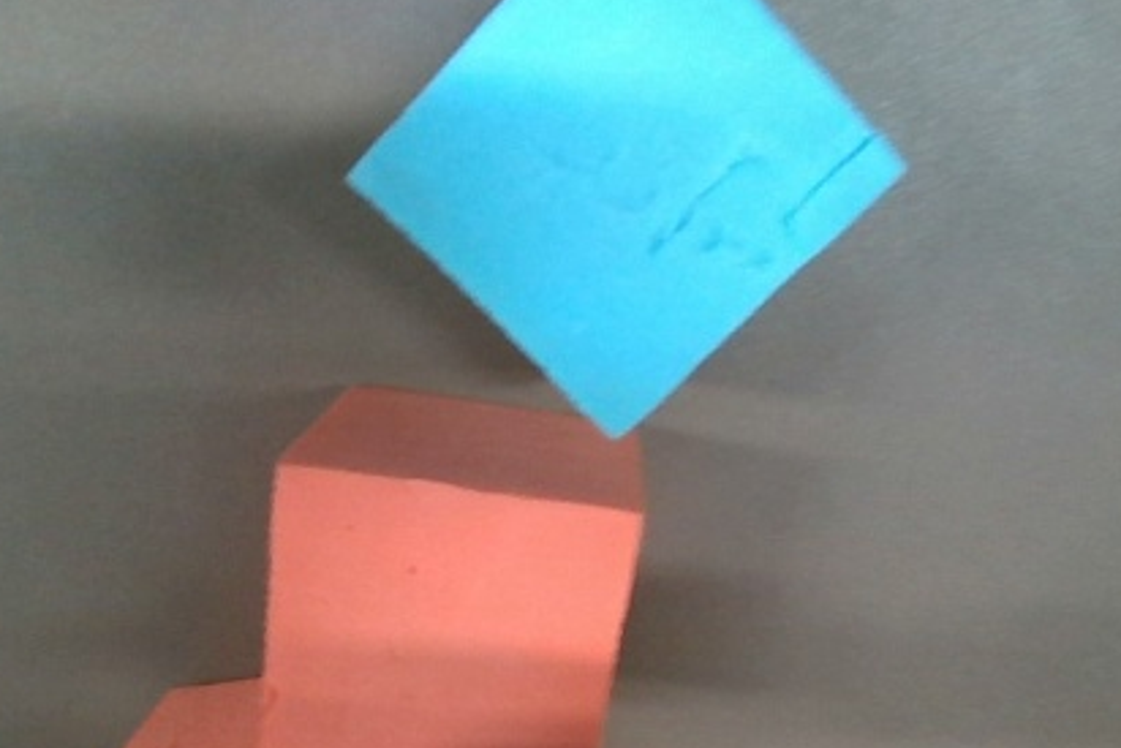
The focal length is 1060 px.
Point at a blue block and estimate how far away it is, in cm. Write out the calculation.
Location: (632, 156)
Endpoints: (480, 303), (768, 15)
Size in the image = sqrt((768 - 480)**2 + (303 - 15)**2) = 407 px
True size ~ 5.9 cm
Distance = focal length * true size / size in the image = 1060 * 5.9 / 407 = 15.4 cm
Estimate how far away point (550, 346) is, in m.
0.165
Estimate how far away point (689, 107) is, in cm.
15.4
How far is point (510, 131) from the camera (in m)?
0.155
